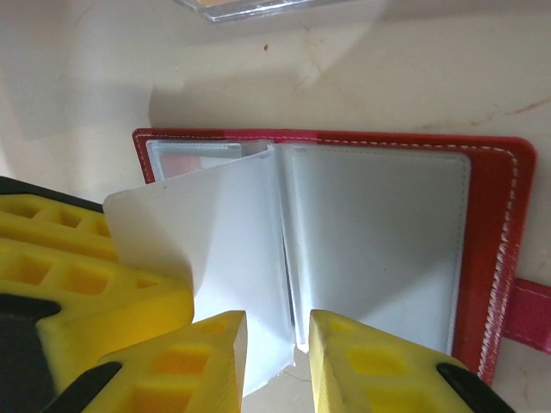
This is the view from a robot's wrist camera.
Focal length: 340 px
Depth check: is point (225, 328) in front of point (48, 31) from the camera's point of view? Answer yes or no. Yes.
Who's closer to the camera, point (101, 37) or point (68, 247)? Point (68, 247).
i need the depth for point (247, 198)
Give it in cm. 10.8 centimeters.
